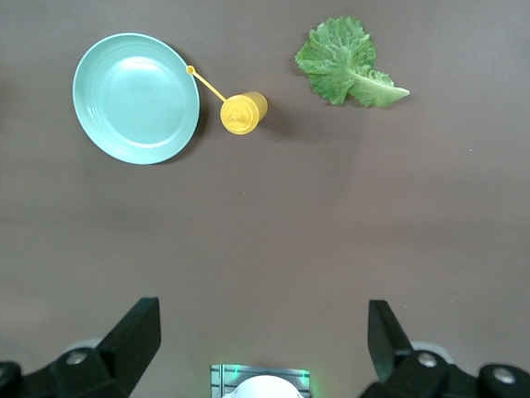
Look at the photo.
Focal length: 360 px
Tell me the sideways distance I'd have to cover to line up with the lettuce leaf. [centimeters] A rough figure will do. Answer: It comes to 10 cm to the right.
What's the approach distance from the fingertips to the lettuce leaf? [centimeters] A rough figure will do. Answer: 39 cm more.
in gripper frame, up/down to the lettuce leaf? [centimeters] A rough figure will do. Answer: A correction of 19 cm up.
